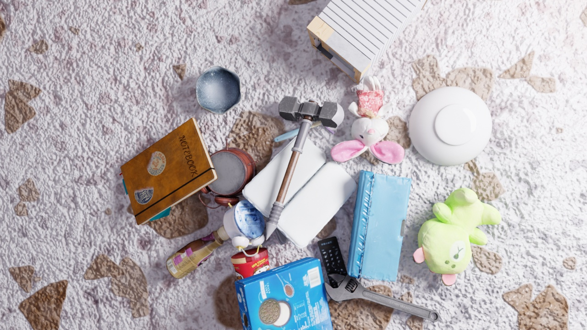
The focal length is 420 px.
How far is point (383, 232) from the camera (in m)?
0.880
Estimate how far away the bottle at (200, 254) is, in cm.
99.3
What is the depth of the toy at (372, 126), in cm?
92.5
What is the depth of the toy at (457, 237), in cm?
90.9
